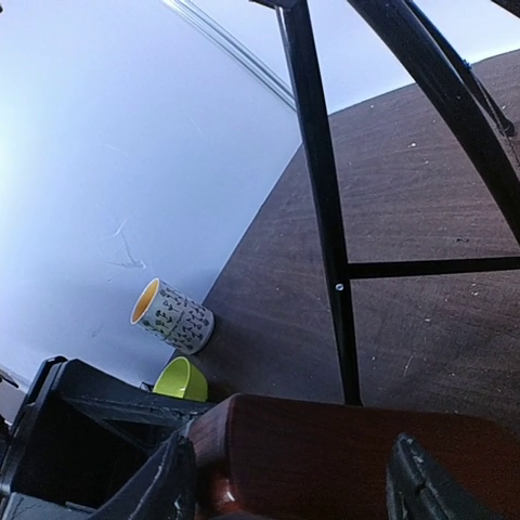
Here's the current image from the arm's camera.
sideways alignment to the lime-green bowl @ x=194, y=385 (centimeters) ... 12.3 to the left
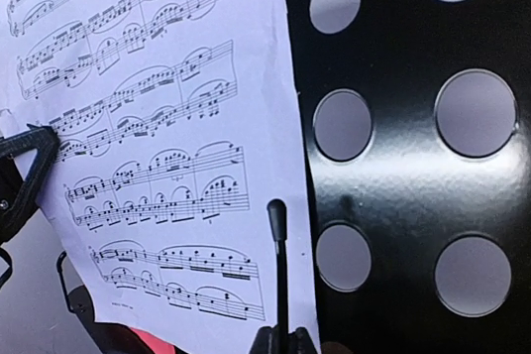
sideways alignment to the sheet @ x=136, y=39 (centimeters) ... 7.4 to the left
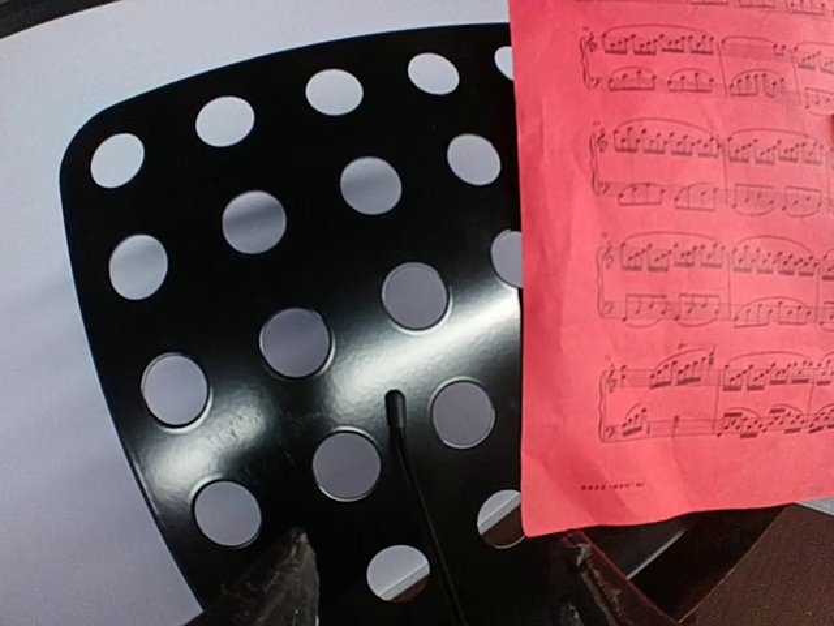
sideways alignment to the sheet @ x=675, y=127 (centimeters) ... 9.8 to the right
